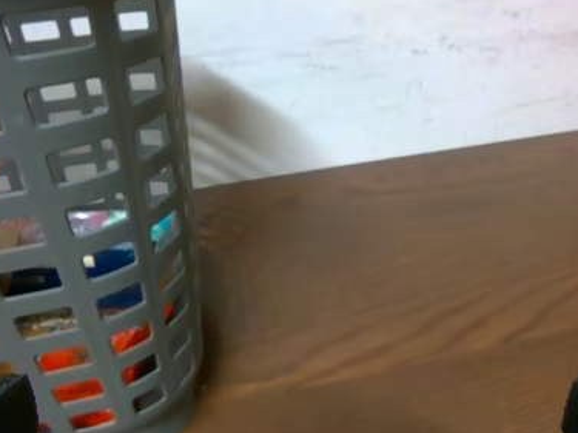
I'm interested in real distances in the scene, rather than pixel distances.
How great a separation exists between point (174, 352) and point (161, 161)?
4.38 inches

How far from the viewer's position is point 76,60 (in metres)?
0.169

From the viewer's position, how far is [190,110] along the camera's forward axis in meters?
0.592

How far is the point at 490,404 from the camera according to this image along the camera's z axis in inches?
11.62

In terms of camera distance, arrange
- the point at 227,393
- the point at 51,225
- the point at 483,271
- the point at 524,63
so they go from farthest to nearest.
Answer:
the point at 524,63 → the point at 483,271 → the point at 227,393 → the point at 51,225

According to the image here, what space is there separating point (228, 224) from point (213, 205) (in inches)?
2.07

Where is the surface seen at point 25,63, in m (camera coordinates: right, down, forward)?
(-0.083, -0.048, 0.161)

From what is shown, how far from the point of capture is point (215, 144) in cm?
61.4

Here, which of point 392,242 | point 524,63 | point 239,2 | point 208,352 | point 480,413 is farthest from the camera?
point 524,63

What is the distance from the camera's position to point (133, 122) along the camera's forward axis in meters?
0.192

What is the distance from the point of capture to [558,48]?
24.60 inches

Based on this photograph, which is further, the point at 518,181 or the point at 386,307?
the point at 518,181

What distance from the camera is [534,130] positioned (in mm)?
672

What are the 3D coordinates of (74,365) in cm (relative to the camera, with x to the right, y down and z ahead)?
(-9.9, 6.9, 23.1)

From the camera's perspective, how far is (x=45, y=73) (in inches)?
6.49

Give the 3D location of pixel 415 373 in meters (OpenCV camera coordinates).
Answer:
(0.083, 0.104, 0.324)

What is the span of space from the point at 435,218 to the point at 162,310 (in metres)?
0.339

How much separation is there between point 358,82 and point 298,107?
78 millimetres

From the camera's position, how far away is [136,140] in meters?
0.197

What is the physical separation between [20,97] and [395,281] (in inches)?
12.65

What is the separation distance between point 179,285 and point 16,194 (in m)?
0.093

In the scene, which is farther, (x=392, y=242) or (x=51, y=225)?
(x=392, y=242)

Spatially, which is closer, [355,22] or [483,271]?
[483,271]
